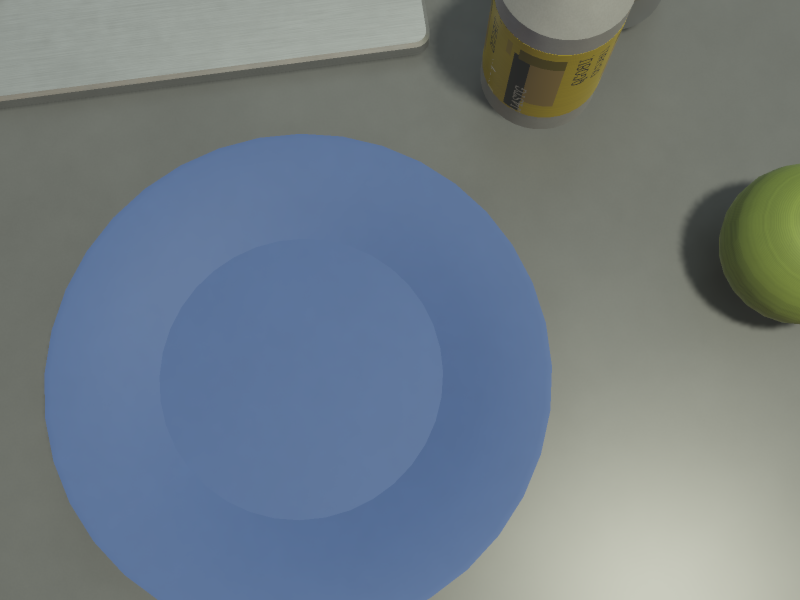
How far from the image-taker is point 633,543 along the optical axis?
17.68 inches

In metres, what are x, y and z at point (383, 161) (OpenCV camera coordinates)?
(-0.009, -0.071, 0.478)

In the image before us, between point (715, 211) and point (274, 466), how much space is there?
0.264 m

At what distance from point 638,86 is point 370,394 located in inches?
8.76

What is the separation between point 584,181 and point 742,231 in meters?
0.092

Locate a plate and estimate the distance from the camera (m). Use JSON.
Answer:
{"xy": [298, 377], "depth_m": 0.465}

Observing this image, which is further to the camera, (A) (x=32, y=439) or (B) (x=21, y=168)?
(B) (x=21, y=168)

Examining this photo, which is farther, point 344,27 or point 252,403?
point 344,27

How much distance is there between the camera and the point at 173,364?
1.531ft

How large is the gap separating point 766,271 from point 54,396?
341 mm

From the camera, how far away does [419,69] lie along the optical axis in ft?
1.667

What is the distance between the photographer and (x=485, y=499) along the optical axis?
0.439 metres

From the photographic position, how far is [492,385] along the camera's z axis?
456 millimetres

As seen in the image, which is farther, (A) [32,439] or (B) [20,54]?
(B) [20,54]

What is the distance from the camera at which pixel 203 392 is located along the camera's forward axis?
0.463m

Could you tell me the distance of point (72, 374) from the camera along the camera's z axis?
1.490 feet

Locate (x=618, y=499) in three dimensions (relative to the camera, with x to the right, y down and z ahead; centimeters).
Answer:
(10.7, 9.8, 45.4)

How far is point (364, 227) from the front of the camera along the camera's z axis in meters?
0.479
